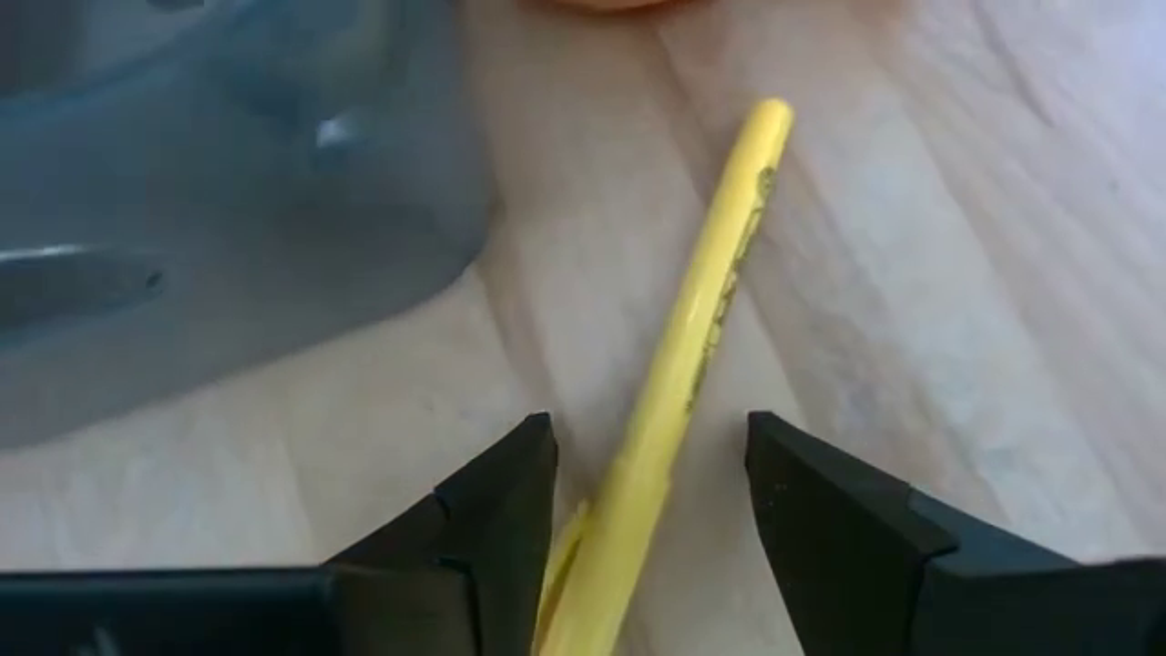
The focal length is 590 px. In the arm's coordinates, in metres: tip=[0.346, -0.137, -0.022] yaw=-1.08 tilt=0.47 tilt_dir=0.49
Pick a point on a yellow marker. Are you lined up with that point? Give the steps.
Yellow marker: at (702, 328)
Going straight down, the gripper lands at: (642, 436)
Offset right in the picture ≈ 0.010 m
Offset up in the picture ≈ 0.019 m
Picture right, in the arm's axes = (cos(yaw), sin(yaw)) = (cos(-1.08), sin(-1.08)) = (0.471, -0.882)
Picture up, in the arm's axes = (-sin(yaw), cos(yaw)) = (0.882, 0.471)
Move = offset right × picture right + offset up × picture up = 0.010 × (0.471, -0.882) + 0.019 × (0.882, 0.471) = (0.021, 0.000) m
New position = tip + move = (0.346, -0.137) + (0.021, 0.000) = (0.367, -0.137) m
Length of the move = √(0.021² + 0.000²) = 0.021 m
Lined up (within 0.02 m)? 0.021 ≥ 0.02, so no
